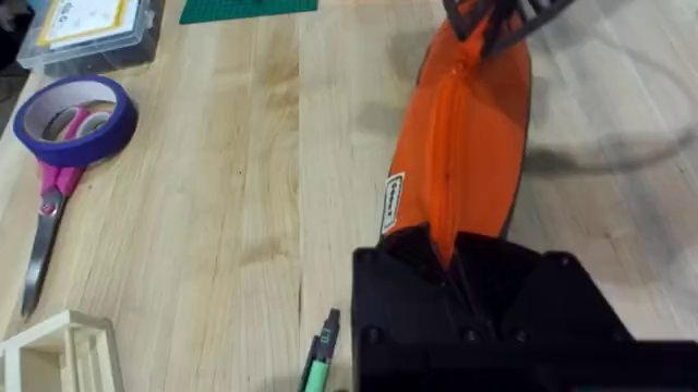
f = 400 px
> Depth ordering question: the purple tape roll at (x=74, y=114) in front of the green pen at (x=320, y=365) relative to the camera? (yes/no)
No
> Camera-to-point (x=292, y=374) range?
It's about 256 mm away.
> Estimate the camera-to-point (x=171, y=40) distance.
Close to 443 mm.
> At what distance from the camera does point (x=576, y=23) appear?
It's about 359 mm away.
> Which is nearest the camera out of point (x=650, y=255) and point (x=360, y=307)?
Point (x=360, y=307) is the nearer one.
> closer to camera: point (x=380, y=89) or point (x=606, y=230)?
Point (x=606, y=230) is nearer the lens.
